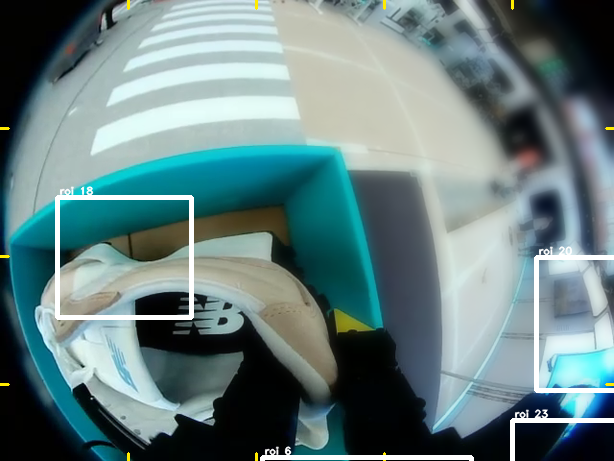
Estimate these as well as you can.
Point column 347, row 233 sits 6 in from the camera.
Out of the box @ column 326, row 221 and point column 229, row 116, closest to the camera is the box @ column 326, row 221.
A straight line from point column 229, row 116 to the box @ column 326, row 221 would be 48 in long.
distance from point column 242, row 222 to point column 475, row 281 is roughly 114 in
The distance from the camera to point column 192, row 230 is 8 in.
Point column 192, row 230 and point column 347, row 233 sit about 7 in from each other.
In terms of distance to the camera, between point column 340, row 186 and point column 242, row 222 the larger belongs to point column 242, row 222.
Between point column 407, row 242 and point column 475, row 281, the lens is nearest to point column 407, row 242.
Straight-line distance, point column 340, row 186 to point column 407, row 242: 11 in.
